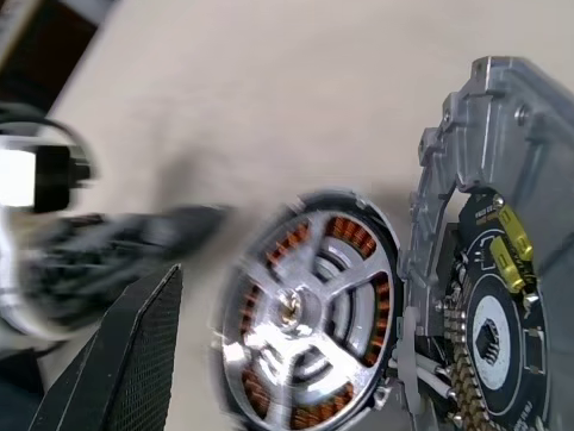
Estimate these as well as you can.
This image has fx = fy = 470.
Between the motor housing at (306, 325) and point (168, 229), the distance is 0.112 meters.
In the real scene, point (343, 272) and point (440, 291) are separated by 0.039 meters, point to point.
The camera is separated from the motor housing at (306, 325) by 0.151 meters.
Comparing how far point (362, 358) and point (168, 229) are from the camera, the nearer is point (362, 358).
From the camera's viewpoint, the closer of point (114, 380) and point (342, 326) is point (114, 380).
